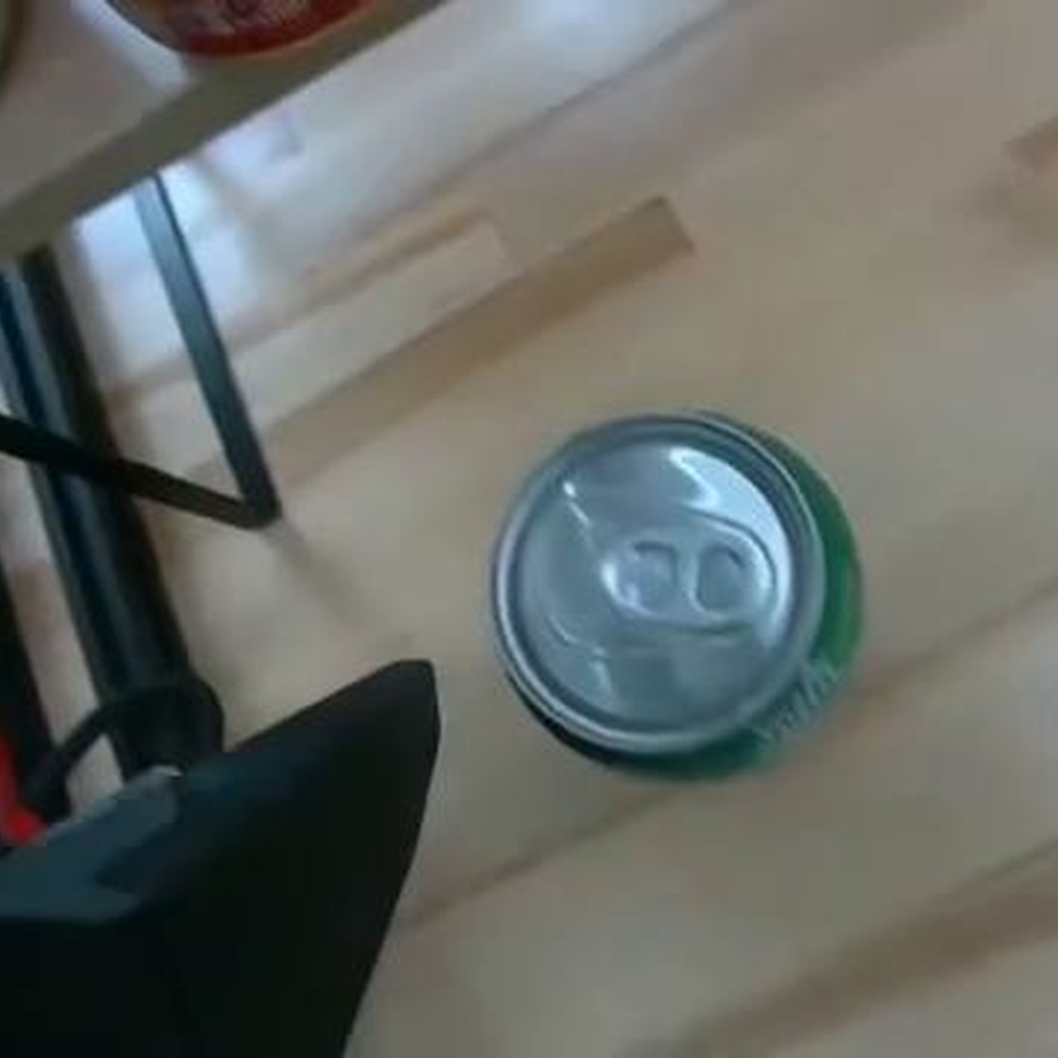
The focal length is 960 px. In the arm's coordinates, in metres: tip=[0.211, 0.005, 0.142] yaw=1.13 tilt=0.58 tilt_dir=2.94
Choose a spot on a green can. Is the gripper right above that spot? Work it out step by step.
Green can: at (674, 592)
Spot straight below the gripper: (772, 713)
Error right in the picture ≈ -0.014 m
Error up in the picture ≈ 0.019 m
Picture right, in the arm's axes = (cos(yaw), sin(yaw)) = (cos(1.13), sin(1.13)) = (0.427, 0.904)
Picture up, in the arm's axes = (-sin(yaw), cos(yaw)) = (-0.904, 0.427)
Move = error right · picture right + error up · picture up = -0.014 · (0.427, 0.904) + 0.019 · (-0.904, 0.427) = (-0.023, -0.005) m
Target = tip + move = (0.211, 0.005) + (-0.023, -0.005) = (0.188, 0.000) m
Distance to move = √((-0.023)² + (-0.005)²) = 0.024 m
Lined up (within 0.02 m)? 0.024 ≥ 0.02, so no
